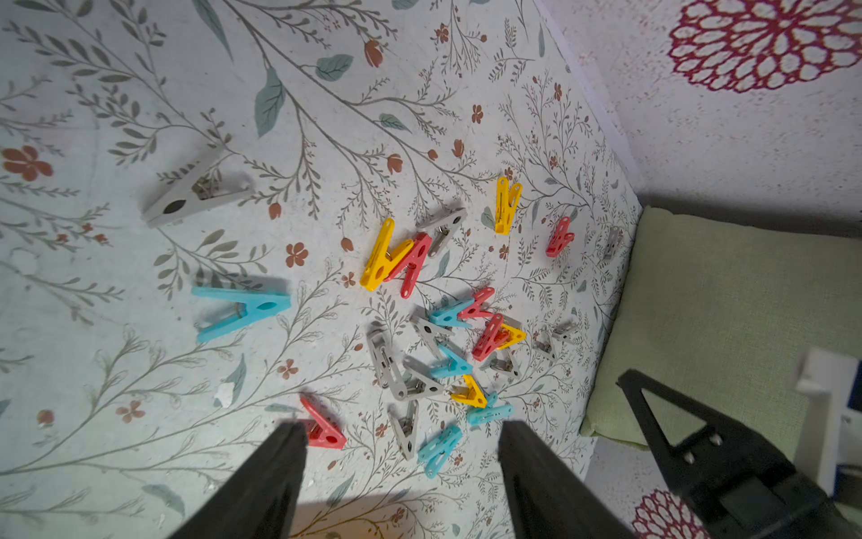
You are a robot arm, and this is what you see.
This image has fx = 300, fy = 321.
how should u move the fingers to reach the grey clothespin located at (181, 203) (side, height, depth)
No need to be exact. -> Left: 5 in, up: 2 in, forward: 4 in
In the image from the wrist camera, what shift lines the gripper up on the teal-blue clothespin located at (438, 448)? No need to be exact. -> Right: 1 in, down: 9 in
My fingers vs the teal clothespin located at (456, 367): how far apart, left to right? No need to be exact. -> Right: 2 in
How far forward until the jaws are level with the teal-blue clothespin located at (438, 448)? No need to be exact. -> 6 in
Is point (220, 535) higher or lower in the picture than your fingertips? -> Lower
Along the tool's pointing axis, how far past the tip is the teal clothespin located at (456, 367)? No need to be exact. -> 7 in
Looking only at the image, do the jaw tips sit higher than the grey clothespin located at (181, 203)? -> No
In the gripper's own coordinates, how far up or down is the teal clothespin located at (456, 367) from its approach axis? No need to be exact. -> Down: 6 in
